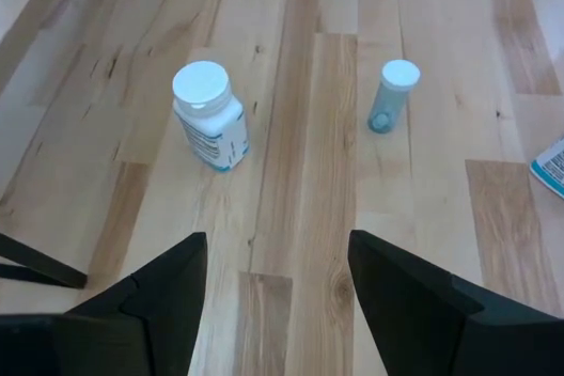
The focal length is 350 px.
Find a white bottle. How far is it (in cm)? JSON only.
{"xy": [207, 108], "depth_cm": 23.3}
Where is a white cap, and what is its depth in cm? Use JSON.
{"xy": [400, 77], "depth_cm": 25.1}
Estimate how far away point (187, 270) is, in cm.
8.1
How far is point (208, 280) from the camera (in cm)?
25.7
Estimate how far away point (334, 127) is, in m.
0.309
